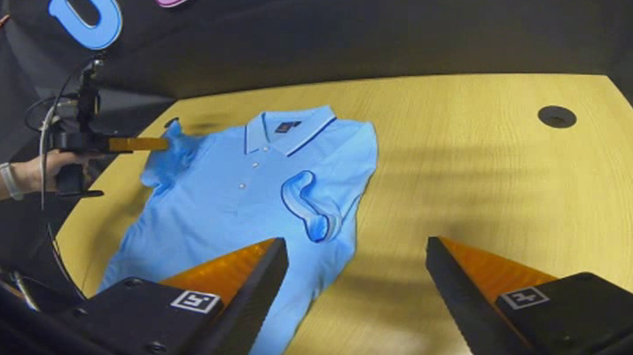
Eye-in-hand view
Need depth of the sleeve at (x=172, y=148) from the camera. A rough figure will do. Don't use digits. five hundred thirty millimetres
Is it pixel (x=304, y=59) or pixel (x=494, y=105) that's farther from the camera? pixel (x=304, y=59)
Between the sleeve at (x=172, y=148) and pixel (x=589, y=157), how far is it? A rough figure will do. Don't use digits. seven hundred five millimetres
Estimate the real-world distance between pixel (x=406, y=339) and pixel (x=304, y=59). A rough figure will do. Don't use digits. five hundred forty-two millimetres
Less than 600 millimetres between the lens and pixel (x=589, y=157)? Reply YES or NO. YES
